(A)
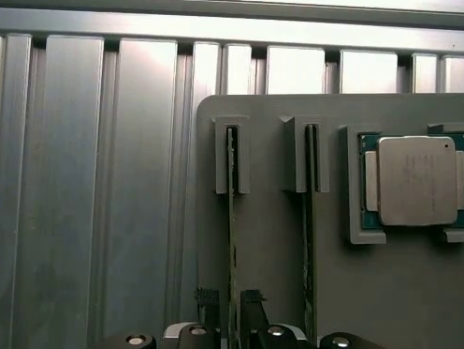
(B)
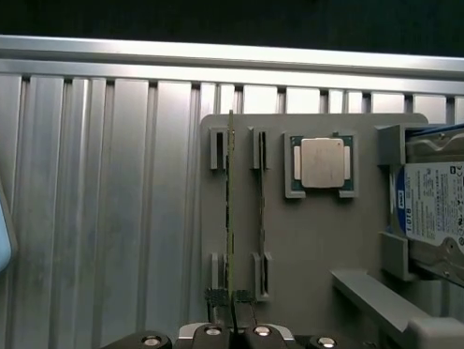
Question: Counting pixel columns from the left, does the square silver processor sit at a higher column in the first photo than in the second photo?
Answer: yes

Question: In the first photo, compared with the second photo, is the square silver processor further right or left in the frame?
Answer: right

